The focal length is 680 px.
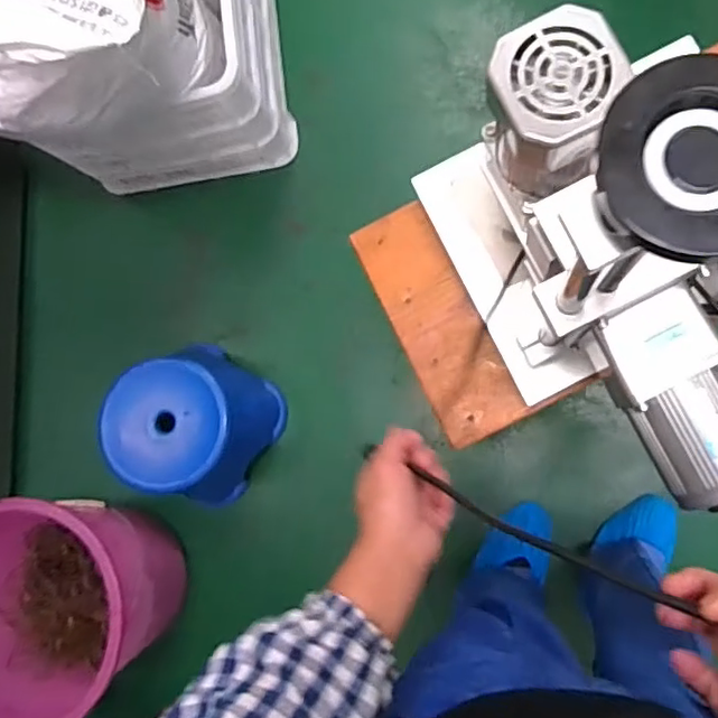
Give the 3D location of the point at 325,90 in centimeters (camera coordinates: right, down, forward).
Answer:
(-6.4, -54.6, 137.2)

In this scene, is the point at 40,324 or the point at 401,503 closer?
the point at 401,503

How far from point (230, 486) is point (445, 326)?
659mm

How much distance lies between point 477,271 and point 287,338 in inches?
27.84

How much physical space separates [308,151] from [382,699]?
3.844ft

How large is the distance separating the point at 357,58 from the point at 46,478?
1067mm

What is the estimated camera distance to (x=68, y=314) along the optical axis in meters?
1.535

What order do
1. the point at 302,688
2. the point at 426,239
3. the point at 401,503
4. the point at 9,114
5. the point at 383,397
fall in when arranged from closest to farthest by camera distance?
the point at 302,688, the point at 401,503, the point at 426,239, the point at 9,114, the point at 383,397

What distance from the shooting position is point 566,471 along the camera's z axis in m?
1.261

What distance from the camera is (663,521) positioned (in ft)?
3.832

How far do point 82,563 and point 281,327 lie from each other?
1.800 feet

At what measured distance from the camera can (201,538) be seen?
1.380 meters

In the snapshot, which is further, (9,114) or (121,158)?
(121,158)

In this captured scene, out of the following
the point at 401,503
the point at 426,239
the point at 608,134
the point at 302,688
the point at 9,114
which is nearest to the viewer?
the point at 608,134

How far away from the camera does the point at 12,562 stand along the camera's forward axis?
1310 millimetres

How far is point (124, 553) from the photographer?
115.3 centimetres

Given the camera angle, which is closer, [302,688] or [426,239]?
[302,688]

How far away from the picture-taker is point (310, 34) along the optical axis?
55.19 inches

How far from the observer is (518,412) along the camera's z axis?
781 millimetres

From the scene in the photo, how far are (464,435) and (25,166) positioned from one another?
1193 millimetres

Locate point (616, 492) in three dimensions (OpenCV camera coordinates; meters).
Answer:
(0.483, 0.249, 1.226)

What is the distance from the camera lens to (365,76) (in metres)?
1.356

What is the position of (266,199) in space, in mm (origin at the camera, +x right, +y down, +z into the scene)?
(-188, -334, 1442)
